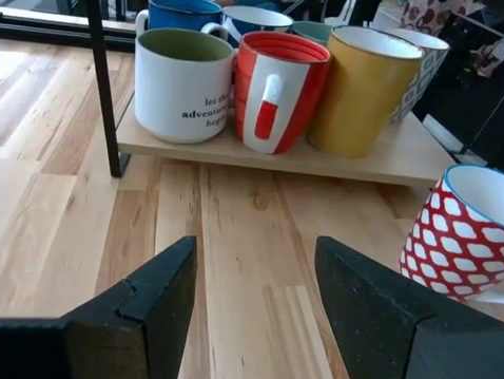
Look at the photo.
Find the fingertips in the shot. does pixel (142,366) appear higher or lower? In the shot, pixel (142,366) appears lower than the fingertips.
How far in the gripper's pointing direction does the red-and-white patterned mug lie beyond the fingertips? 12.1 centimeters along the approach axis.
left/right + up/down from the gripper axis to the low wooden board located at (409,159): The gripper should go 20.4 centimeters right and 4.6 centimeters down.
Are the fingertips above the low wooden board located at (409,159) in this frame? No.
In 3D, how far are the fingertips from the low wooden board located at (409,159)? Something like 36.7 centimeters.
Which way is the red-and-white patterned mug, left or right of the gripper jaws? Right, no doubt.
